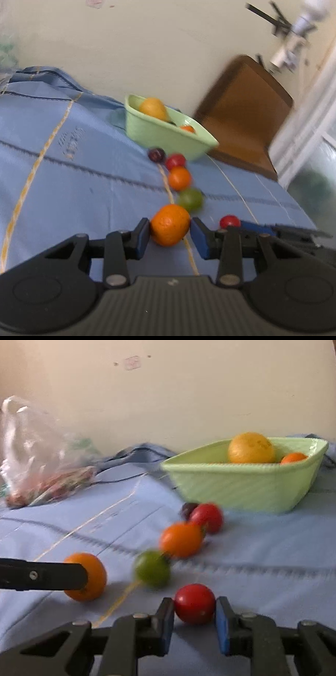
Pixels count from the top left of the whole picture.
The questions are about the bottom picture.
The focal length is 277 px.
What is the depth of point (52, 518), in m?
0.393
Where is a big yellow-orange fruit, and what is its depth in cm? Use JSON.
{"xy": [251, 447], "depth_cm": 34.4}
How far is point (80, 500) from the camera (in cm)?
44.2
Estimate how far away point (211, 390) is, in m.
0.409
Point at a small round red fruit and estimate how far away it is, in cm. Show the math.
Pixel: (195, 603)
Edge pixels: (194, 583), (194, 625)
Size in pixels = 625 - 583 = 42 px
Physical size ≈ 2.3 cm
Distance = focal length * physical size / size in pixels = 277 * 2.3 / 42 = 15.2 cm
